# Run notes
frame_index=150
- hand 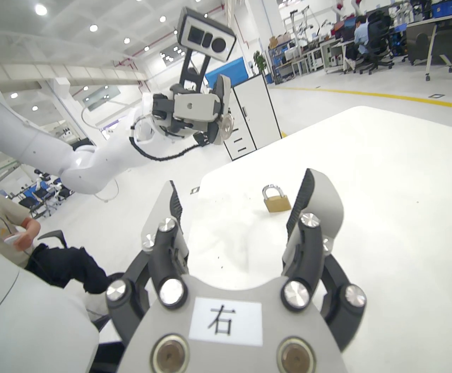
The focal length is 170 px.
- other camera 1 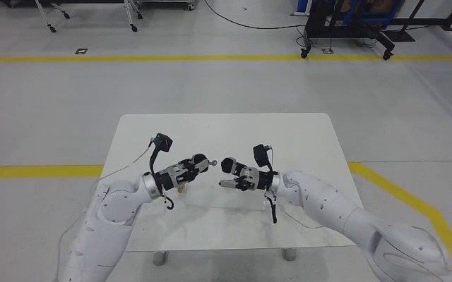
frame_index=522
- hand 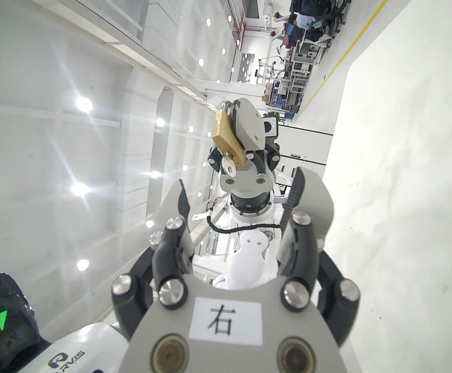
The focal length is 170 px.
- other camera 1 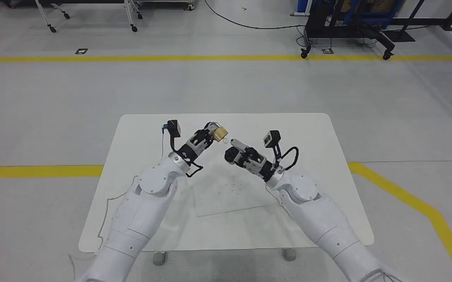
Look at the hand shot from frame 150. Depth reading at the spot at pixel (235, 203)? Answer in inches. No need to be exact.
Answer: 16 in
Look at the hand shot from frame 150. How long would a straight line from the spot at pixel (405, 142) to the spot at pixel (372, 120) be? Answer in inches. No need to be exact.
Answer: 6 in
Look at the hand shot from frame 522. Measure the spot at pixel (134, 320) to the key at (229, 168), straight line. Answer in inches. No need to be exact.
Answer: 6 in
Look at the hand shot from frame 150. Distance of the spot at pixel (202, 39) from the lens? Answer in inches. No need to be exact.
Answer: 8 in
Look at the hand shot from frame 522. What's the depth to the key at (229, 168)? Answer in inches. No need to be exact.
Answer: 8 in
